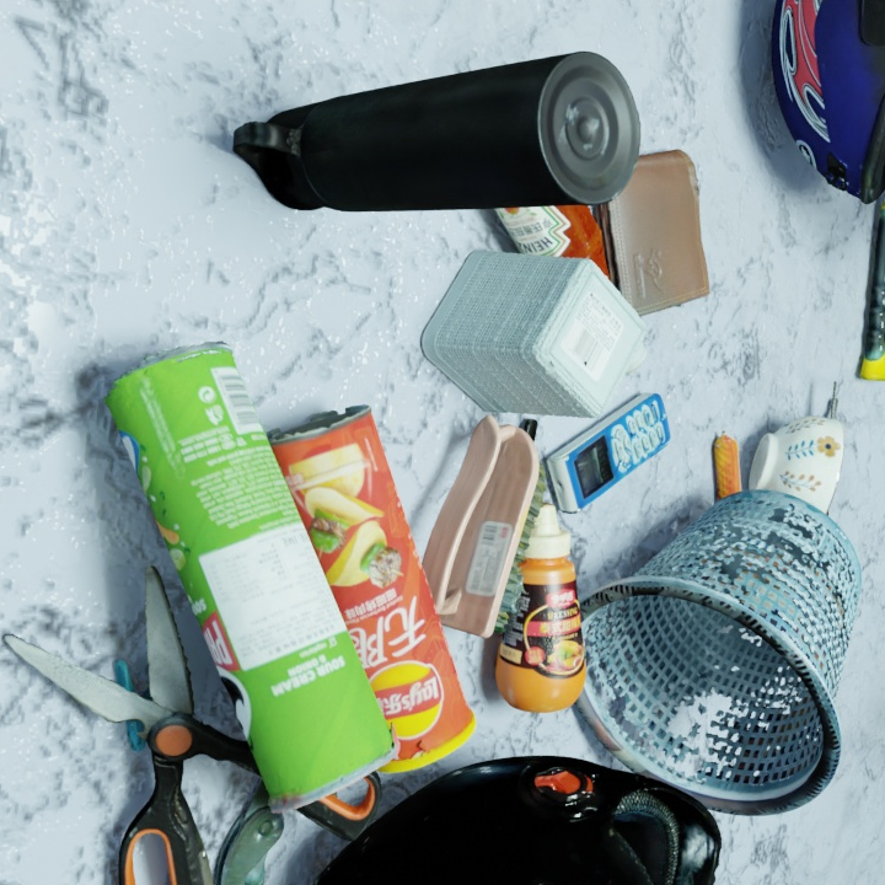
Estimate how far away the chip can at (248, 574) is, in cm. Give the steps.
Opposite edges: (159, 357), (337, 791)
True size parallel to the image plane ≈ 24.5 cm
Apparent size = √((337 - 159)² + (791 - 357)²) = 469 px
Focal length ≈ 1130 px
Distance from the camera = focal length · true size / apparent size = 1130 · 24.5 / 469 = 59.0 cm
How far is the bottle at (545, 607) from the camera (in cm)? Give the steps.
Opposite edges: (543, 505), (543, 712)
True size parallel to the image plane ≈ 15.1 cm
Apparent size = 712 - 505 = 207 px
Distance from the camera = focal length · true size / apparent size = 1130 · 15.1 / 207 = 82.4 cm
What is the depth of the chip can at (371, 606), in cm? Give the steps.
Opposite edges: (317, 416), (435, 762)
True size parallel to the image plane ≈ 22.1 cm
Apparent size = √((435 - 317)² + (762 - 416)²) = 366 px
Distance from the camera = focal length · true size / apparent size = 1130 · 22.1 / 366 = 68.2 cm
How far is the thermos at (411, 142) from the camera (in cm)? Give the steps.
Opposite edges: (234, 143), (639, 127)
True size parallel to the image plane ≈ 20.9 cm
Apparent size = √((639 - 234)² + (143 - 127)²) = 405 px
Distance from the camera = focal length · true size / apparent size = 1130 · 20.9 / 405 = 58.3 cm
